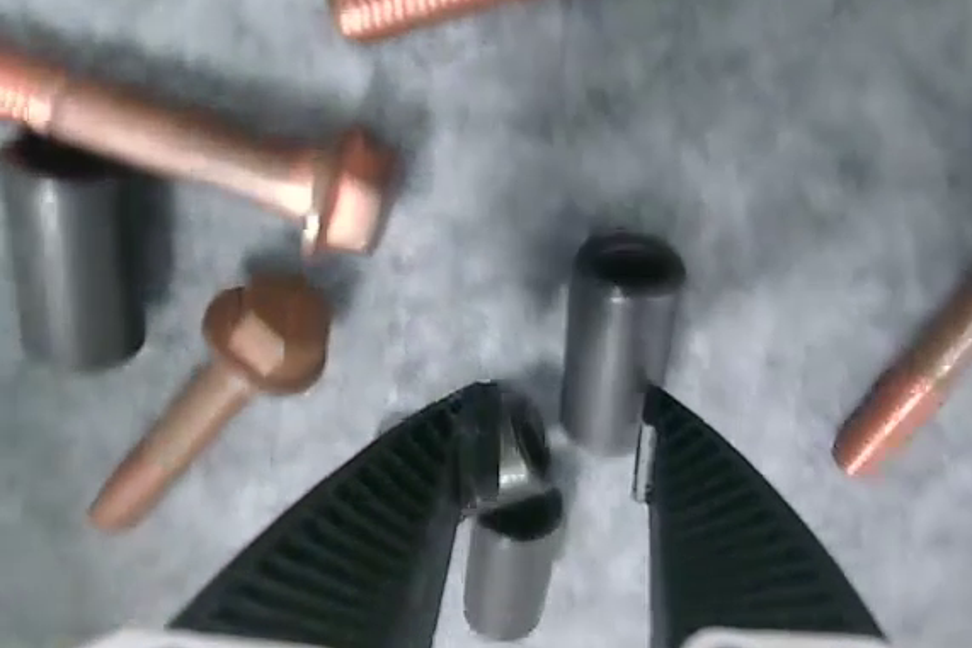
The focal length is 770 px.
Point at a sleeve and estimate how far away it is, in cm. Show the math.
Pixel: (622, 322)
Edges: (565, 334), (671, 352)
Size in pixels = √((671 - 565)² + (352 - 334)²) = 108 px
Real size ≈ 1.8 cm
Distance from the camera = focal length × real size / size in pixels = 770 × 1.8 / 108 = 12.8 cm
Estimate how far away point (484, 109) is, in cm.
11.6
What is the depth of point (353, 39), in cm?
10.7
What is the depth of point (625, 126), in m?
0.115
